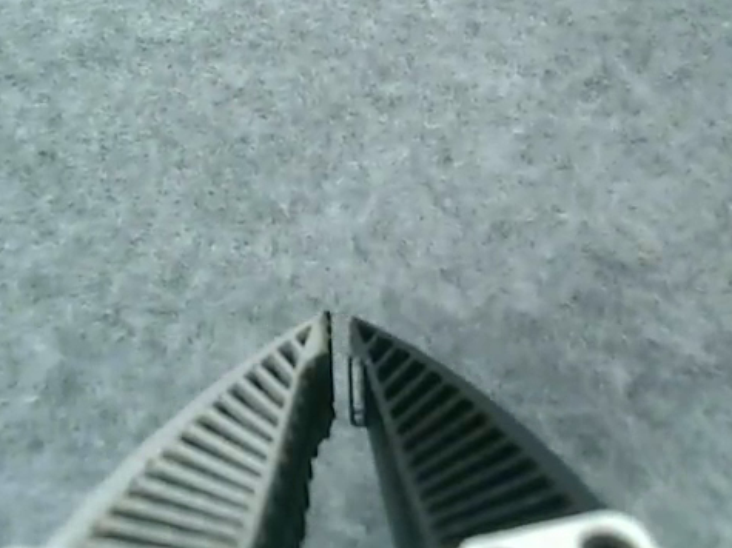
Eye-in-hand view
Can you see whether the surface at x=235, y=476 or the surface at x=669, y=462 is farther from the camera?
surface at x=669, y=462

